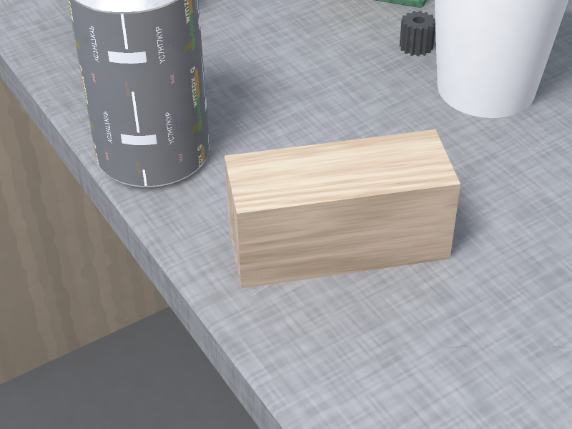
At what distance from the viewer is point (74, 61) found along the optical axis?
67.5 cm

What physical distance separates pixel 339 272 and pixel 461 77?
156 mm

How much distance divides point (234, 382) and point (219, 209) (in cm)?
10.8

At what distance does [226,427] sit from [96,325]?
0.277 metres

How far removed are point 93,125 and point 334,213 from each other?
0.501 feet

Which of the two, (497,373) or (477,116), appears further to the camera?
(477,116)

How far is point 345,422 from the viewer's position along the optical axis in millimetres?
469

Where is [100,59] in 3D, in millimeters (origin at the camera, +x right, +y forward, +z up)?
(-94, 524, 78)

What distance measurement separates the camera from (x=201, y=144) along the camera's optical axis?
0.583 metres

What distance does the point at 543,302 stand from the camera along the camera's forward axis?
0.520 m

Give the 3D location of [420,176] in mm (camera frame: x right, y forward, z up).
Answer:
(66, 510, 18)

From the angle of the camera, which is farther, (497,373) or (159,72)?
(159,72)

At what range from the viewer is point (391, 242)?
525 millimetres

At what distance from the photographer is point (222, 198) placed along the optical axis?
0.578 metres

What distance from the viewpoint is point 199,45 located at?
54.6 centimetres

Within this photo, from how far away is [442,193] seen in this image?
0.508m

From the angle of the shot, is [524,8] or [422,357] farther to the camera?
[524,8]
